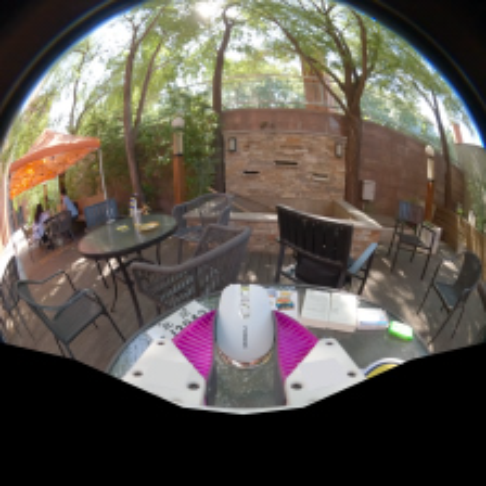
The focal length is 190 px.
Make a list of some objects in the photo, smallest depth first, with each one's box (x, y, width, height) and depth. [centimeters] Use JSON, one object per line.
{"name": "round glass table", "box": [106, 284, 324, 128], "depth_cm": 27.0}
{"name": "open book", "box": [299, 289, 59, 43], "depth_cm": 41.8}
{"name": "gray woven chair", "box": [130, 223, 122, 89], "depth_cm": 80.2}
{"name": "black metal chair", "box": [347, 243, 31, 52], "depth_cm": 85.8}
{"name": "black metal chair", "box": [276, 206, 78, 83], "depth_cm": 91.7}
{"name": "round glass table", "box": [78, 213, 98, 112], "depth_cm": 98.0}

